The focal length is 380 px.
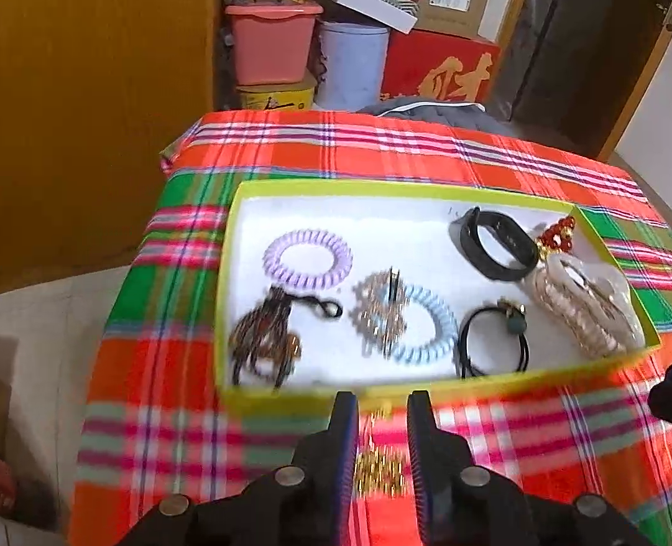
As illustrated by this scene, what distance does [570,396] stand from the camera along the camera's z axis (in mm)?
196

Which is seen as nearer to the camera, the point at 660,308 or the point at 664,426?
the point at 664,426

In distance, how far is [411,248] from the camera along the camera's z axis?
265 mm

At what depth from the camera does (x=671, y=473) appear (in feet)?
0.508

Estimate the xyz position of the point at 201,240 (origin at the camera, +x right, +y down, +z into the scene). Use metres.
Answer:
(-0.094, -0.023, 0.254)

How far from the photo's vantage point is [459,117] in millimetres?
923

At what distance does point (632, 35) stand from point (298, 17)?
1.658 metres

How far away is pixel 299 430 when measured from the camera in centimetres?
17.6

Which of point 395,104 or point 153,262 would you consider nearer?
point 153,262

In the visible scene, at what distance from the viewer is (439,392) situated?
17.1cm

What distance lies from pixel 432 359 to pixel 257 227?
0.478 feet

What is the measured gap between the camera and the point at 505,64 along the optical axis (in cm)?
149.6

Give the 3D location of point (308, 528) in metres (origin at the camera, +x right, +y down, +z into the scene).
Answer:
(-0.007, 0.050, 0.064)

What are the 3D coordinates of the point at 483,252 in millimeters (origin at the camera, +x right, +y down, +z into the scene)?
(101, -15, 249)

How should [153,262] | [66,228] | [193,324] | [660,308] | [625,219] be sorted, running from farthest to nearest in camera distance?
[66,228]
[625,219]
[660,308]
[153,262]
[193,324]

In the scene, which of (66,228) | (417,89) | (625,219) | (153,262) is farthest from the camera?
(417,89)

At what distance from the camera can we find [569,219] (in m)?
0.265

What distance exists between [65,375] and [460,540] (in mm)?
886

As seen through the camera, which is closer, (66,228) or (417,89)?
(66,228)

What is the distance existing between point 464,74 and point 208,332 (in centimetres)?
120.8

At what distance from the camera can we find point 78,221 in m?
0.703

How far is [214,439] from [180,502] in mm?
109

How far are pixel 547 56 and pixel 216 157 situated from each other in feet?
6.157
